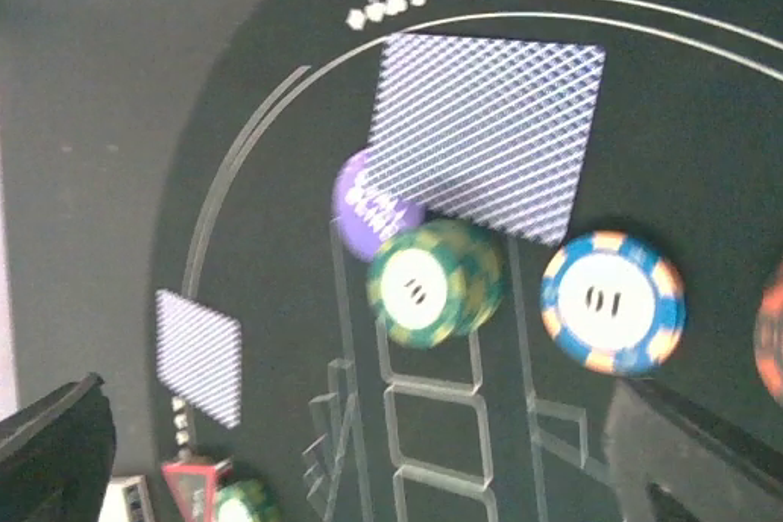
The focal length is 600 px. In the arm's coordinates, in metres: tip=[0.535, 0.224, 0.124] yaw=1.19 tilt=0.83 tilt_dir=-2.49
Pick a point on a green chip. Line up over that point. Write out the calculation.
Green chip: pixel (246, 509)
Going straight down, the gripper lands at: (612, 296)
Error right in the picture ~ -0.179 m
Error up in the picture ~ -0.137 m
Picture right, in the arm's axes = (cos(yaw), sin(yaw)) = (cos(1.19), sin(1.19)) = (0.372, 0.928)
Picture up, in the arm's axes = (-sin(yaw), cos(yaw)) = (-0.928, 0.372)
Move = error right * picture right + error up * picture up = -0.179 * (0.372, 0.928) + (-0.137) * (-0.928, 0.372) = (0.061, -0.217) m
Goal = tip + move = (0.535, 0.224) + (0.061, -0.217) = (0.596, 0.007) m
Length of the move = sqrt(0.061**2 + (-0.217)**2) = 0.225 m
Lined up before the move (within 0.02 m)? 0.225 >= 0.02, so no
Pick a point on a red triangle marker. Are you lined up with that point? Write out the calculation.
Red triangle marker: pixel (191, 481)
Going straight down, the gripper lands at: (612, 296)
Error right in the picture ~ -0.238 m
Error up in the picture ~ -0.147 m
Picture right, in the arm's axes = (cos(yaw), sin(yaw)) = (cos(1.19), sin(1.19)) = (0.372, 0.928)
Picture up, in the arm's axes = (-sin(yaw), cos(yaw)) = (-0.928, 0.372)
Move = error right * picture right + error up * picture up = -0.238 * (0.372, 0.928) + (-0.147) * (-0.928, 0.372) = (0.048, -0.276) m
Goal = tip + move = (0.535, 0.224) + (0.048, -0.276) = (0.583, -0.052) m
Length of the move = sqrt(0.048**2 + (-0.276)**2) = 0.280 m
Lined up (within 0.02 m)? 0.280 >= 0.02, so no
